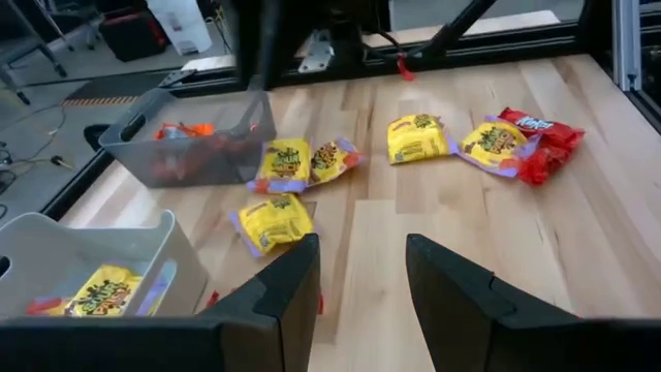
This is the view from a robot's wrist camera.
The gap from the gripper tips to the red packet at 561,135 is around 13.5 inches.
